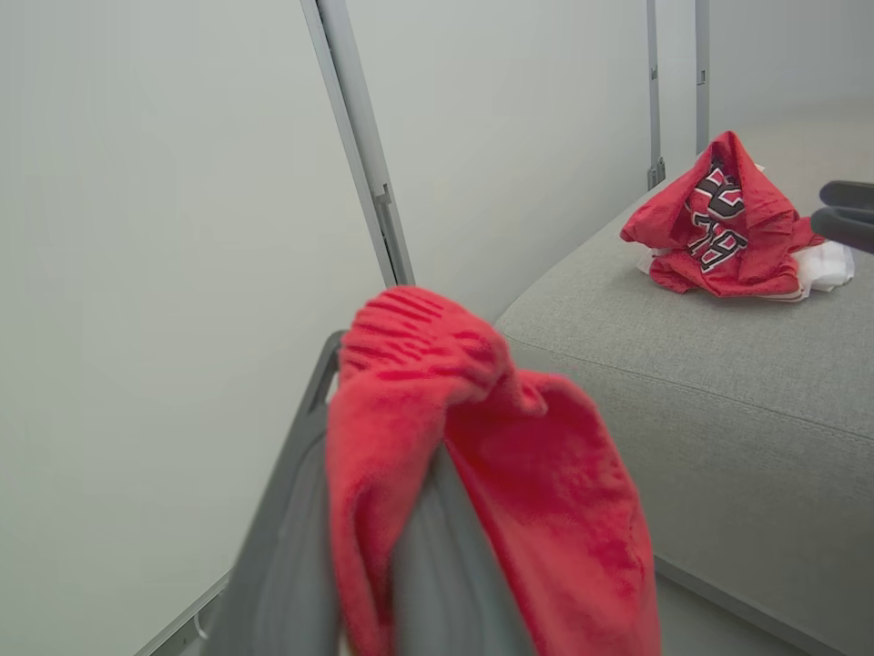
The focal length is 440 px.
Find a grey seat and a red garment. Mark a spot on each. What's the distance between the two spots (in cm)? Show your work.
Grey seat: pixel (777, 404), depth ≈ 34.8 cm
Red garment: pixel (720, 217), depth ≈ 43.1 cm
Offset in the image plane ≈ 17.0 cm
Depth offset = 43.1 - 34.8 = 8.3 cm
Distance = sqrt(offset in the image plane^2 + depth offset^2) = sqrt(17.0^2 + 8.3^2) = 18.9 cm
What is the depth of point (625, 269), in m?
0.555
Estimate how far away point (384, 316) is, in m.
0.082
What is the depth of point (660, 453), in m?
0.416
